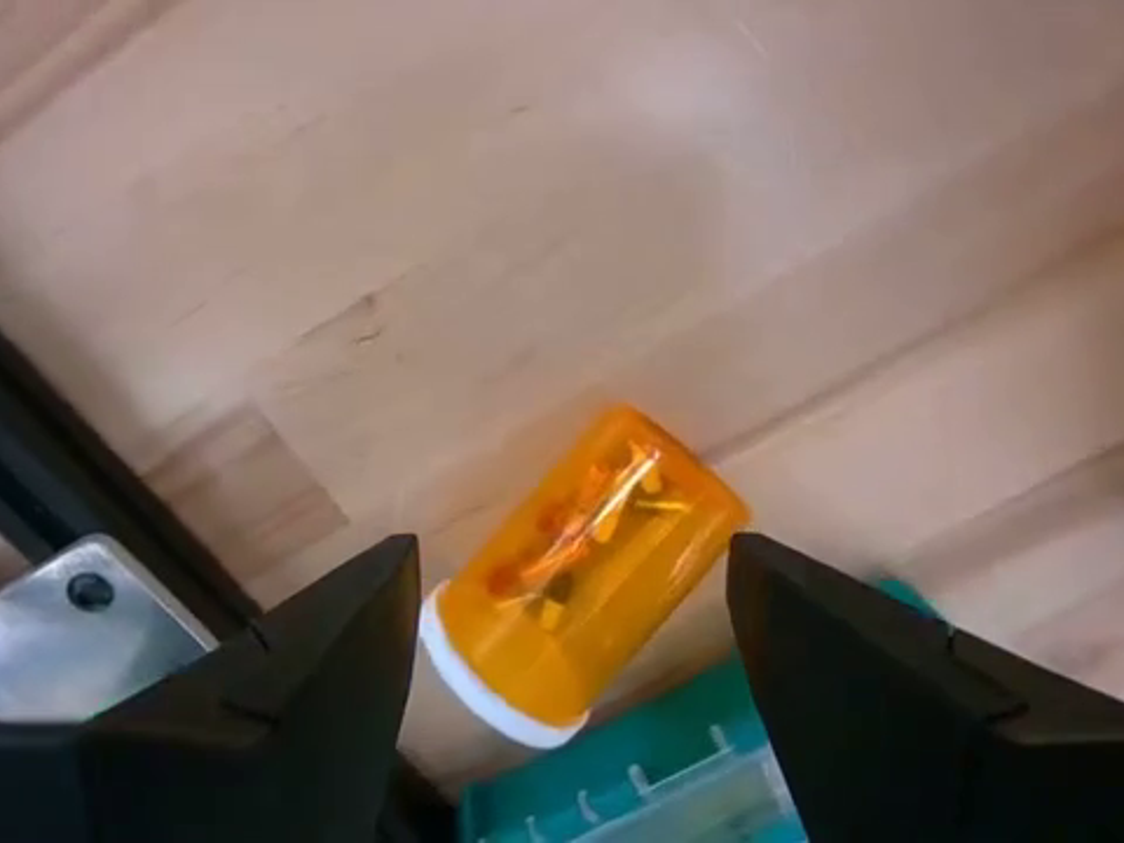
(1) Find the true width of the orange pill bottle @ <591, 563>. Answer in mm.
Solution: about 44 mm
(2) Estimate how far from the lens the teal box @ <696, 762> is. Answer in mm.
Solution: about 183 mm
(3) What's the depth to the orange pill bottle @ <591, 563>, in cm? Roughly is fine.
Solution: about 18 cm
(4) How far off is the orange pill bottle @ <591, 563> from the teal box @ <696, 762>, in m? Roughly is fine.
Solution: about 0.05 m
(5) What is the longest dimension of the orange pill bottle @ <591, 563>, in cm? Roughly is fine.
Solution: about 7 cm
